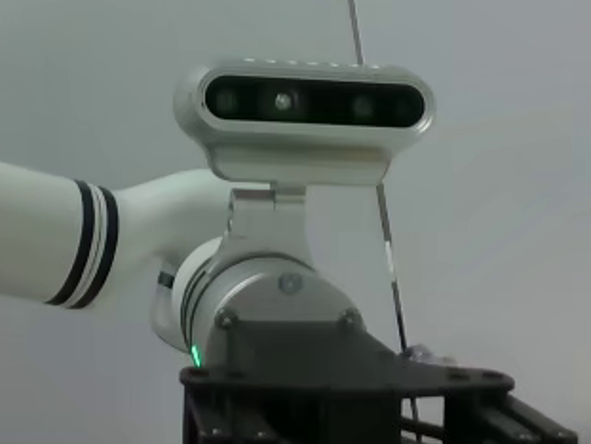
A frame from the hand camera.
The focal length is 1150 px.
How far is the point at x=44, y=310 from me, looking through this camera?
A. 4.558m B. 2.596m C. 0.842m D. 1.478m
C
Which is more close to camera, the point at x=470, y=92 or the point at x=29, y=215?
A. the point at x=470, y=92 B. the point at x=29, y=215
B
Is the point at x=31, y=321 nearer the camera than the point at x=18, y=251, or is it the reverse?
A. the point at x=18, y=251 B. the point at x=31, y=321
A
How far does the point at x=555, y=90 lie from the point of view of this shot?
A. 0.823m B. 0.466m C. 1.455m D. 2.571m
A
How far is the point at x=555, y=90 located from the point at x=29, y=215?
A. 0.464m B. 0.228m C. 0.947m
A
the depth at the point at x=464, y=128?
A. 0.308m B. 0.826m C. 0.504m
B
